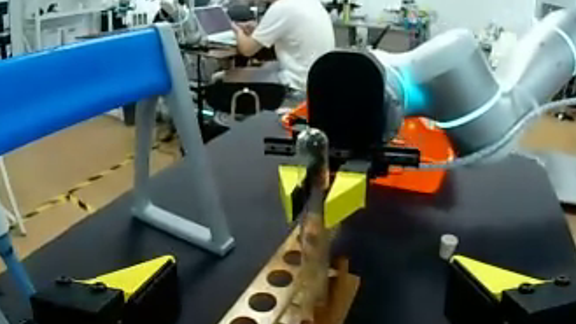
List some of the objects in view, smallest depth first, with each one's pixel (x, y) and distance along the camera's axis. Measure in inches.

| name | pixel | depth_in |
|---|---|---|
| orange plastic tray | [433, 144] | 27.0 |
| computer monitor | [210, 20] | 94.4 |
| laptop | [214, 23] | 95.3 |

